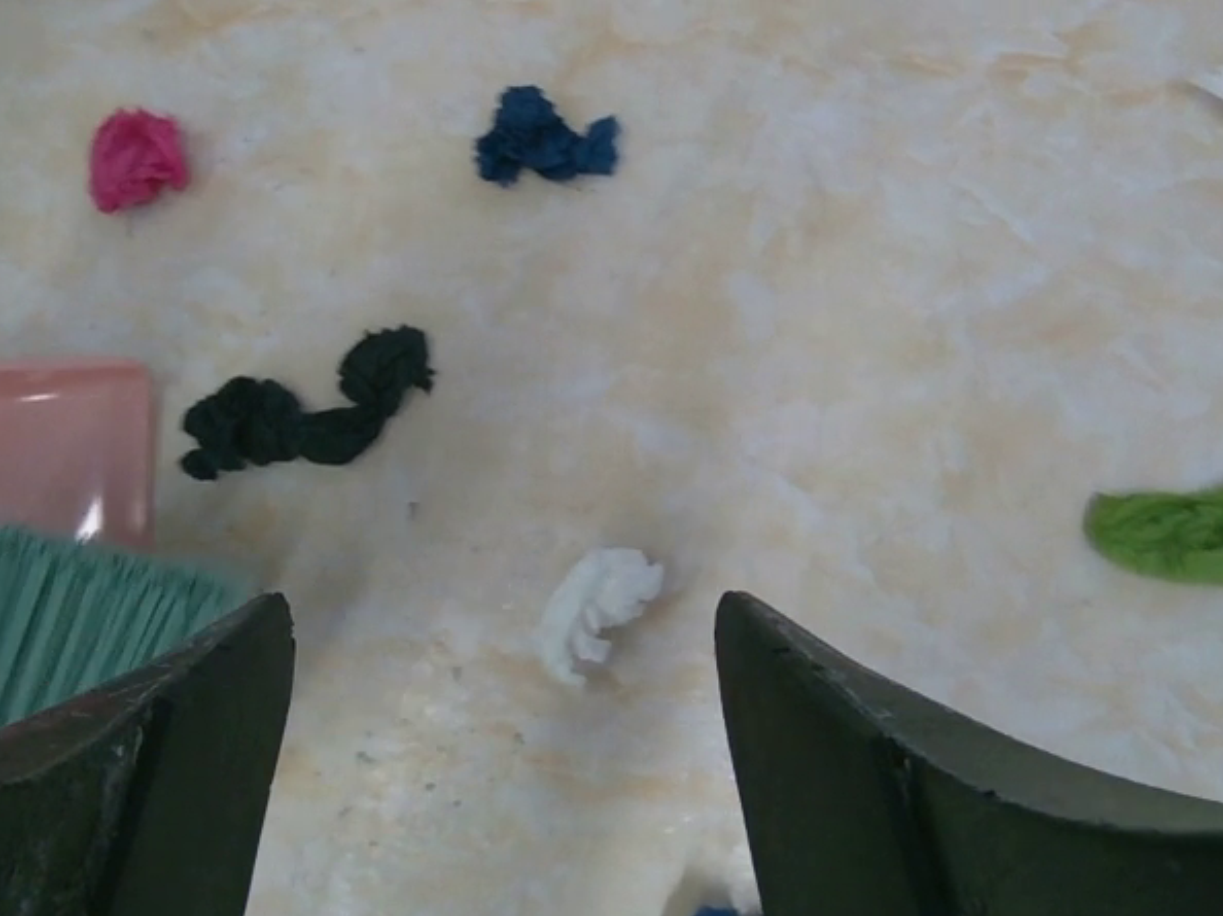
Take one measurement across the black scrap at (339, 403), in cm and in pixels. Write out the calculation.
Actual span ≈ 8.9 cm
Edges: (185, 455), (433, 373)
Span in the image = √((433 − 185)² + (455 − 373)²) = 261 px
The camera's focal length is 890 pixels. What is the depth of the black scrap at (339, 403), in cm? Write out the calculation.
Distance = focal length × actual span ÷ span in the image = 890 × 8.9 ÷ 261 = 30.3 cm
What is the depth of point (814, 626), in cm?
28.2
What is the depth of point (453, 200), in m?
0.323
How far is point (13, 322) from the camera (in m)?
0.333
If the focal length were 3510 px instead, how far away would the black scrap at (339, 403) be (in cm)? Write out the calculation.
Distance = focal length × actual span ÷ span in the image = 3510 × 8.9 ÷ 261 = 119.7 cm
